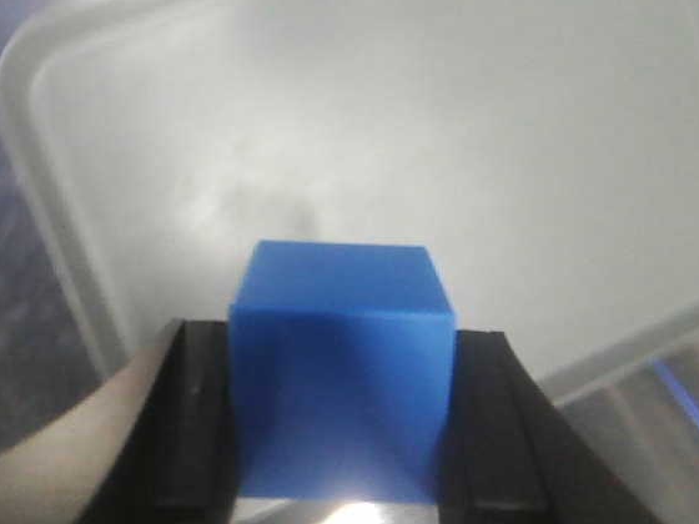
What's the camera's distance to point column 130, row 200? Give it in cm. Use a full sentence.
The distance from the camera to point column 130, row 200 is 26.6 centimeters.

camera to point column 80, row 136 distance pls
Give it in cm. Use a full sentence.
The estimated depth of point column 80, row 136 from the camera is 26.2 centimeters.

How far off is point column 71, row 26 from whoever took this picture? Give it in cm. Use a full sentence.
Point column 71, row 26 has a depth from the camera of 25.3 centimeters.

